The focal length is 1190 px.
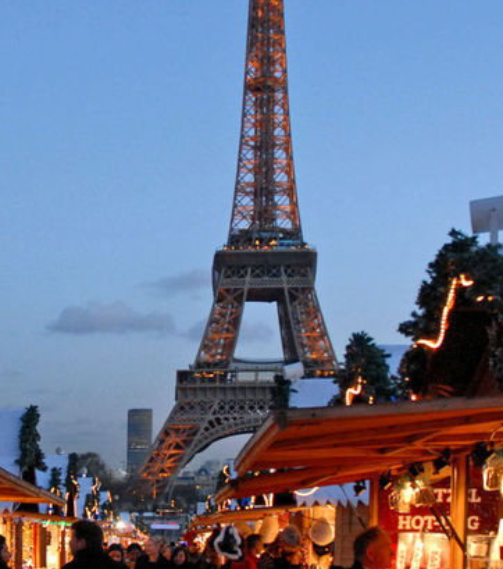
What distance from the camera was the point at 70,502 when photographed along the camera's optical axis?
104ft

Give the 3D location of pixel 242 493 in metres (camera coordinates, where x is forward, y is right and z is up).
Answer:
(13.16, -0.10, -2.31)

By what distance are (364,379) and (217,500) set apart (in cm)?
391

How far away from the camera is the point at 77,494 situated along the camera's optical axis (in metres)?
37.4

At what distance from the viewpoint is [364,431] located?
691cm

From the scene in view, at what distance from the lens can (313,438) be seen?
6866 mm

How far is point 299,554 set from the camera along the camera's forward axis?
1890cm

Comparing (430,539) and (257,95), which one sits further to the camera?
(257,95)

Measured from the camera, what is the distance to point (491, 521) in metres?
10.2

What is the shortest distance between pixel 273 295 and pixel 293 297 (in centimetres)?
173

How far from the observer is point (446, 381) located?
33.6 ft

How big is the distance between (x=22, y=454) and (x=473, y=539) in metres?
17.3

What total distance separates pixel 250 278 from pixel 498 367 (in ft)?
168

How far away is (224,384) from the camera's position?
55428mm

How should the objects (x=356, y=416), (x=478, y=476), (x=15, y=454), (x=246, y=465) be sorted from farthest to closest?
1. (x=15, y=454)
2. (x=478, y=476)
3. (x=246, y=465)
4. (x=356, y=416)

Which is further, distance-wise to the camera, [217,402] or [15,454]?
[217,402]

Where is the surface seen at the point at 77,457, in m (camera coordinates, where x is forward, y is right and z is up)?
(41.56, -6.14, -6.07)

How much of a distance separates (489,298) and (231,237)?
52.1m

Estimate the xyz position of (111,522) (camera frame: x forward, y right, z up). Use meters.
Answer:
(46.51, -5.50, -9.37)

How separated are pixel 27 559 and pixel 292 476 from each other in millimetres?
17832

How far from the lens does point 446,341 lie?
9.86 meters

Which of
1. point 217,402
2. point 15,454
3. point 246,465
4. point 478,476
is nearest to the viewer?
point 246,465
